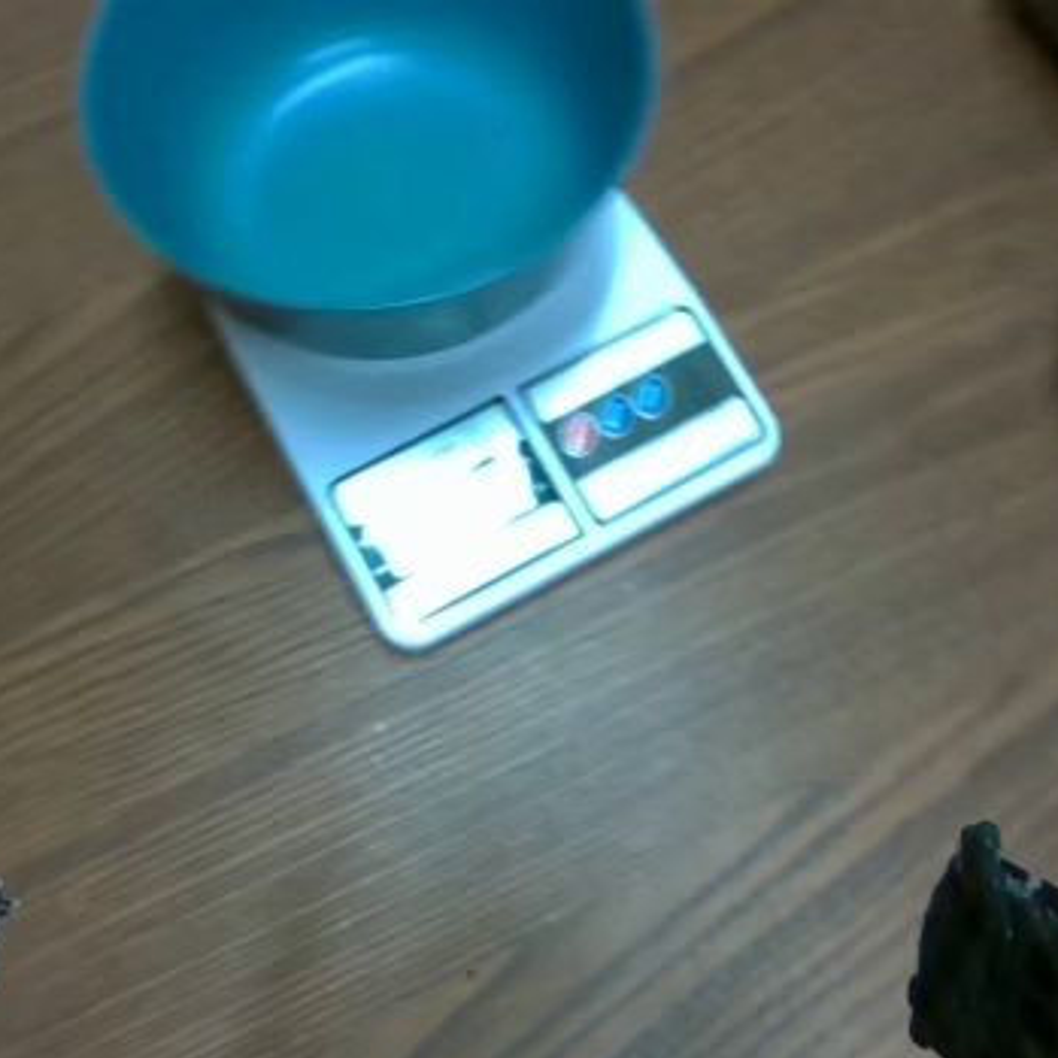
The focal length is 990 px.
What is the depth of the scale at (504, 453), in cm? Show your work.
Real size ≈ 15.3 cm
Edges: (300, 487), (689, 283)
Size in pixels = √((689 − 300)² + (487 − 283)²) = 439 px
Depth = focal length × real size ÷ size in pixels = 990 × 15.3 ÷ 439 = 34.5 cm
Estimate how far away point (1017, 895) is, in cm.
8.2
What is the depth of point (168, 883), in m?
0.312
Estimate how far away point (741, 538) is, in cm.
34.0
